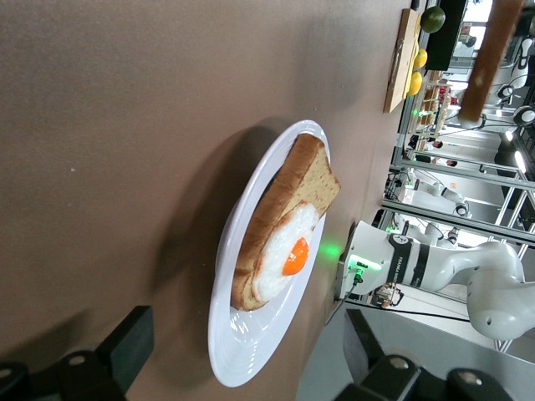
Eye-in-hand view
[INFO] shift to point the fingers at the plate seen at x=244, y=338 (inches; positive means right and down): [0, 2]
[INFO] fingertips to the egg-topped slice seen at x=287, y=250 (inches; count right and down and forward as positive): [1, -1, 3]
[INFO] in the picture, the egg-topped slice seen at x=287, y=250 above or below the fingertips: above
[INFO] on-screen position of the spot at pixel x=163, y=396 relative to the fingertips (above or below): below
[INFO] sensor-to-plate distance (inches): 10
